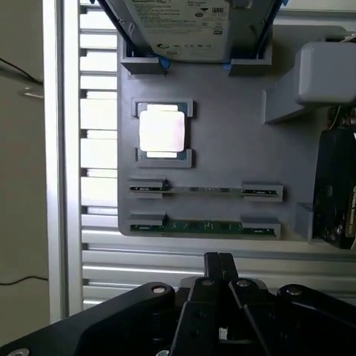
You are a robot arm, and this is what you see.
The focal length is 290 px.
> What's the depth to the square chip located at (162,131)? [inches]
10.8
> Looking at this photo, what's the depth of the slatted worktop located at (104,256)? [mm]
314
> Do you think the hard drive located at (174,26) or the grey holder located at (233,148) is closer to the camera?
hard drive
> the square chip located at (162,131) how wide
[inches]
1.7
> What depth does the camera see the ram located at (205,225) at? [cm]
28.6
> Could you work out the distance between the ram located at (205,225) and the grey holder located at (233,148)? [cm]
8.1
